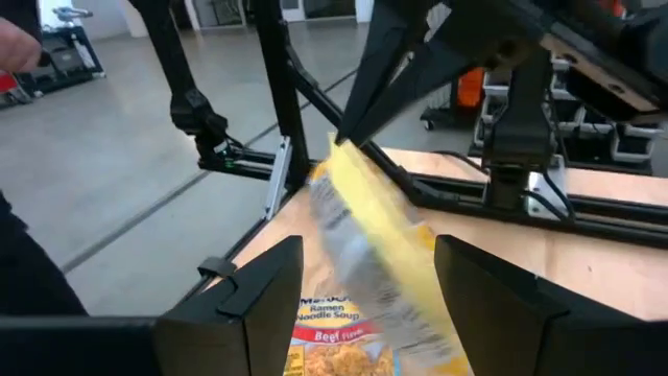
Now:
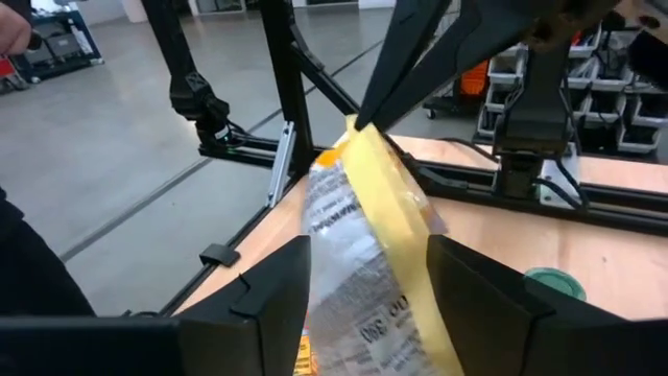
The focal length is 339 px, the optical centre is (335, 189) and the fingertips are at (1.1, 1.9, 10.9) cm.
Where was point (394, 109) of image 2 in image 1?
[367, 128]
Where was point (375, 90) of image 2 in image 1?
[350, 112]
